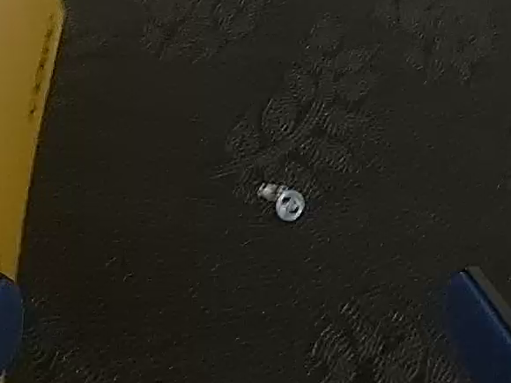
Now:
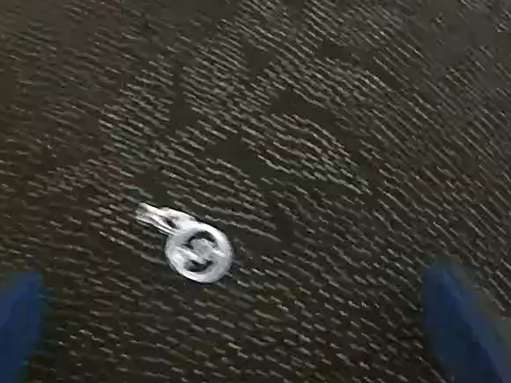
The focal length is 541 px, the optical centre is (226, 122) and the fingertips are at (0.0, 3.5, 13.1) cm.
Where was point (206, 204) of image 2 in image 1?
[289, 184]
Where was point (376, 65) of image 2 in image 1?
[363, 109]
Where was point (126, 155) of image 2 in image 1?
[243, 161]
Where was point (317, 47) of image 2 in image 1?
[331, 100]
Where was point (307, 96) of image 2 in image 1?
[329, 128]
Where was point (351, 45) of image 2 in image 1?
[348, 98]
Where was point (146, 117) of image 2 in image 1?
[247, 141]
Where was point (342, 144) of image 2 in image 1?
[350, 152]
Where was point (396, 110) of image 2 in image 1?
[376, 133]
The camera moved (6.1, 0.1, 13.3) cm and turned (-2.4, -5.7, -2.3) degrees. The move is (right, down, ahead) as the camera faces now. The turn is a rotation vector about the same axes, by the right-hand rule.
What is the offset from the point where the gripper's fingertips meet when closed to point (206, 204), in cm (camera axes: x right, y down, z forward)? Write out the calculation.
In image 1: (289, 184)
Lens distortion: small
Corrected for the turn = (289, 184) rotated by (2.4, 5.7, 2.3) degrees = (342, 166)
Parallax in x = 342 - 206 = 136 px
Pixels from centre = 342 - 226 = 116 px
Depth = (focal length * move right - pixels from centre * move ahead) / parallax = (541 * 6.1 - 116 * 13.3) / 136 = (3300.1 - 1542.8) / 136 = 1757.3 / 136 = 12.9 cm
Right of the camera = (x - centre x) * depth / focal length = (206 - 226) * 12.9 / 541 = -0.5 cm
Down from the camera = (y - centre y) * depth / focal length = (204 - 122) * 12.9 / 541 = 2.0 cm
Offset = (right, down, depth) - fingertips = (-0.5, 2.0, 12.9) - (0.0, 3.5, 13.1) = (-0.5, -1.5, -0.2) cm
Would the fingertips close on that exact spot? maybe
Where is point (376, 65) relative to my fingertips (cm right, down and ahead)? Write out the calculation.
In image 1: (363, 109)
Lens distortion: small
Corrected for the turn = (363, 109) rotated by (2.4, 5.7, 2.3) degrees = (423, 92)
Parallax in x = 423 - 376 = 47 px
Pixels from centre = 423 - 226 = 197 px
Depth = (focal length * move right - pixels from centre * move ahead) / parallax = (541 * 6.1 - 197 * 13.3) / 47 = (3300.1 - 2620.1) / 47 = 680 / 47 = 14.5 cm
Right of the camera = (x - centre x) * depth / focal length = (376 - 226) * 14.5 / 541 = 4.0 cm
Down from the camera = (y - centre y) * depth / focal length = (65 - 122) * 14.5 / 541 = -1.5 cm
Offset = (right, down, depth) - fingertips = (4.0, -1.5, 14.5) - (0.0, 3.5, 13.1) = (4.0, -5.0, 1.4) cm
Would the fingertips close on that exact spot? no
